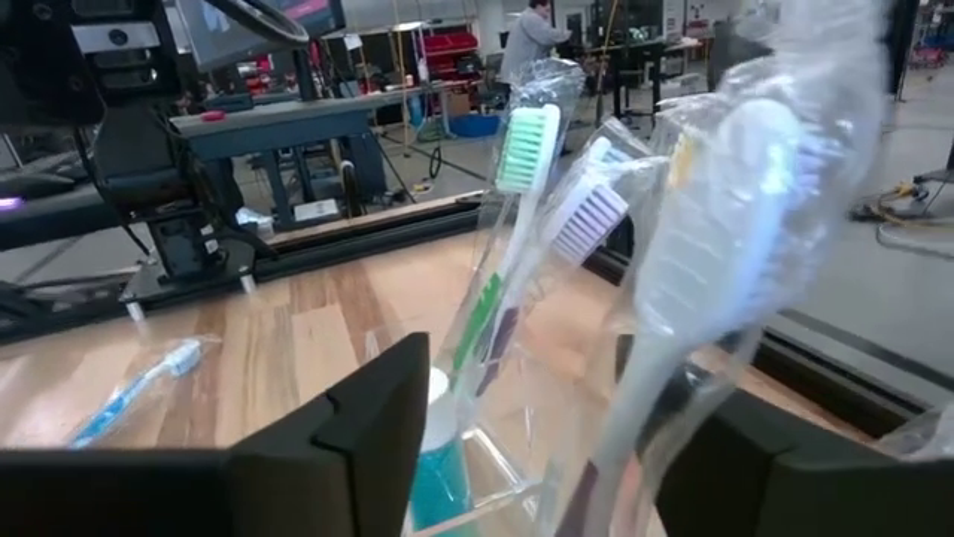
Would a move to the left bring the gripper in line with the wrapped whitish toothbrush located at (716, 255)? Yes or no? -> No
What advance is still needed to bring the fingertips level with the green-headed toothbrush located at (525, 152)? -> 0.07 metres
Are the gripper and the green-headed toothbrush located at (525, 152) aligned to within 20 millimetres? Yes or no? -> No
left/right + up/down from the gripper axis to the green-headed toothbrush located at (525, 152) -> 0.01 metres to the right and 0.04 metres up
